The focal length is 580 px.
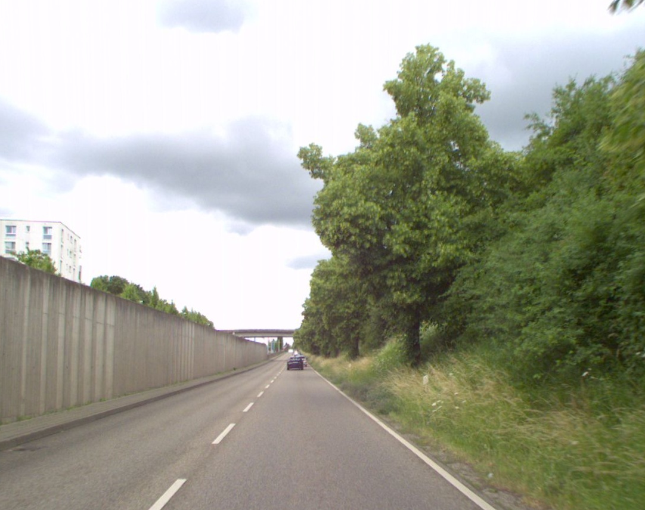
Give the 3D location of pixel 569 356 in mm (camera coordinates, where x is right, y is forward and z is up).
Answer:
(3988, 9549, -1679)

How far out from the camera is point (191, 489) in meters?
6.39

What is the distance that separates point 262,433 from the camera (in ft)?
35.9

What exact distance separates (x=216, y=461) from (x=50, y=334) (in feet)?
24.4

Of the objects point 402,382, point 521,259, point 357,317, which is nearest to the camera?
point 521,259

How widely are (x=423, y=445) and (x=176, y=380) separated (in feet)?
66.5

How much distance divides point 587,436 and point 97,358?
1413 cm

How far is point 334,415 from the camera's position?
14590mm

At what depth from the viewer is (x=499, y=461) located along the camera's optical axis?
25.2 ft

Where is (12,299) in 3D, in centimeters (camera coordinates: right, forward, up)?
(-646, 1159, -92)

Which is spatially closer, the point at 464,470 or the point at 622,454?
the point at 622,454

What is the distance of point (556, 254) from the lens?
35.6ft

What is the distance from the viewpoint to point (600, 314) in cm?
1077

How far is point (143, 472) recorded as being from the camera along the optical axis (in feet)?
23.6

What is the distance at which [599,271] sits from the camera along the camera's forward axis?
30.9 ft

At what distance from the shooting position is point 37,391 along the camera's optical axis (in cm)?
1247

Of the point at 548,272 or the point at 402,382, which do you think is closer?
the point at 548,272

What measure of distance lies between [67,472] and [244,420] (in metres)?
6.42

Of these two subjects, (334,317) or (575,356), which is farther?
(334,317)

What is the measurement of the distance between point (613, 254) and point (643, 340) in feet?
5.05

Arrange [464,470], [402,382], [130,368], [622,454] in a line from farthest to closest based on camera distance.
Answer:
[130,368] → [402,382] → [464,470] → [622,454]

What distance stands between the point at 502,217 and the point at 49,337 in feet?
40.0

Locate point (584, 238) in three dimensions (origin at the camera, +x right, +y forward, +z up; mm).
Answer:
(4345, 10174, 202)
